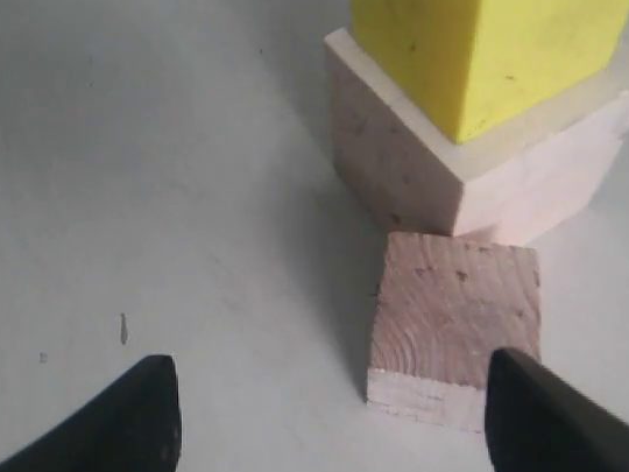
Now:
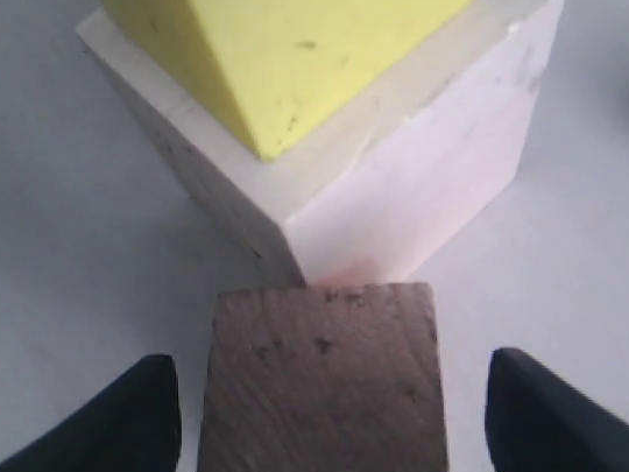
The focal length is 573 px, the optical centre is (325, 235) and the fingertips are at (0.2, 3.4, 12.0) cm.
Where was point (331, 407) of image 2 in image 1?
[464, 312]
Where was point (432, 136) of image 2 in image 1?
[558, 152]
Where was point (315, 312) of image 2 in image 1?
[457, 254]
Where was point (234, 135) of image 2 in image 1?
[436, 125]
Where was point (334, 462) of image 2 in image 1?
[465, 344]
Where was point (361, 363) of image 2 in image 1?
[487, 290]
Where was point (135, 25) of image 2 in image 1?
[384, 44]
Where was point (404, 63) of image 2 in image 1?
[551, 101]
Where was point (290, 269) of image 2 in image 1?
[438, 224]
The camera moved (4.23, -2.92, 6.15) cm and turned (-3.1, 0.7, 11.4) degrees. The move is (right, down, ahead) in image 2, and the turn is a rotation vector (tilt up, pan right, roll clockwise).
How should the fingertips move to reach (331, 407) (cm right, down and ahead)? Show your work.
In image 1: (464, 312)
Lens distortion: small
With the camera's turn undone = (464, 312) rotated by (3.1, -0.7, -11.4) degrees = (465, 253)
Shift in y = 253 - 407 = -154 px
Pixels from centre = 253 - 235 = 18 px
Depth = (focal length * move down - pixels from centre * move ahead) / shift = (573 * (-2.92) - 18 * 6.15) / (-154) = (-1673.16 - 110.7) / (-154) = -1783.86 / (-154) = 11.6 cm
Right of the camera = (x - centre x) * depth / focal length = (331 - 325) * 11.6 / 573 = 0.1 cm
Down from the camera = (y - centre y) * depth / focal length = (407 - 235) * 11.6 / 573 = 3.5 cm
Offset = (right, down, depth) - fingertips = (0.1, 3.5, 11.6) - (0.2, 3.4, 12.0) = (-0.1, 0.1, -0.4) cm
Is that point where the fingertips would close? yes
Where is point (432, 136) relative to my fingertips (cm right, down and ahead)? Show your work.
In image 1: (558, 152)
Lens distortion: small
With the camera's turn undone = (558, 152) rotated by (3.1, -0.7, -11.4) degrees = (528, 76)
Shift in x = 528 - 432 = 96 px
Pixels from centre = 528 - 325 = 203 px
Depth = (focal length * move right - pixels from centre * move ahead) / shift = (573 * 4.23 - 203 * 6.15) / 96 = (2423.79 - 1248.45) / 96 = 1175.34 / 96 = 12.2 cm
Right of the camera = (x - centre x) * depth / focal length = (432 - 325) * 12.2 / 573 = 2.3 cm
Down from the camera = (y - centre y) * depth / focal length = (136 - 235) * 12.2 / 573 = -2.1 cm
Offset = (right, down, depth) - fingertips = (2.3, -2.1, 12.2) - (0.2, 3.4, 12.0) = (2.1, -5.5, 0.2) cm
Is that point where the fingertips would close? no
